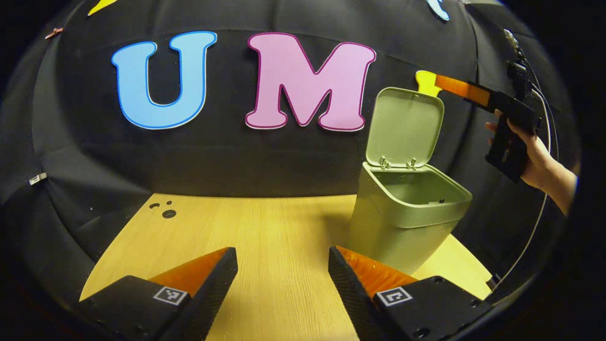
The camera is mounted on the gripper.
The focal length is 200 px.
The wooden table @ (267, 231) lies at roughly 55.2 cm from the camera.
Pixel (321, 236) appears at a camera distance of 55.1 cm.
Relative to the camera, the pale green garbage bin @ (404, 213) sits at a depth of 26.5 cm.
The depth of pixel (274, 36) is 37.8 cm.
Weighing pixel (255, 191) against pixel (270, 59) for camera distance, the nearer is pixel (270, 59).
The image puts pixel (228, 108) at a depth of 46.6 cm.
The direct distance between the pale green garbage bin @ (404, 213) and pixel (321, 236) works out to 33.5 cm.
